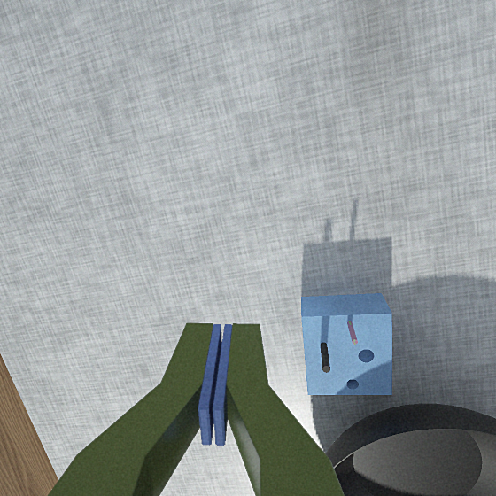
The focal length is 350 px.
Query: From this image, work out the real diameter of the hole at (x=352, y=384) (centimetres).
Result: about 1.1 cm
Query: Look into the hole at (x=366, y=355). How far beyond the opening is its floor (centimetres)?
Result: about 0.8 cm
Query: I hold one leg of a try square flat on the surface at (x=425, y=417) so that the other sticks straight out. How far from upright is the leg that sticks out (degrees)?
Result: about 82 degrees
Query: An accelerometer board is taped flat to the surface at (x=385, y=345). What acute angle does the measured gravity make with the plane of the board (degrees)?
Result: about 90 degrees
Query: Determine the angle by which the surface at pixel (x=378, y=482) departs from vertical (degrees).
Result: about 90 degrees
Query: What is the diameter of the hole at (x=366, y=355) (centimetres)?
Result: about 1.4 cm
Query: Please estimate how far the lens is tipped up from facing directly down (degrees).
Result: about 18 degrees
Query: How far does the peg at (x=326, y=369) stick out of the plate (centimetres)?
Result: about 3.6 cm
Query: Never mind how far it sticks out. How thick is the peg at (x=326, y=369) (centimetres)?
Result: about 0.6 cm
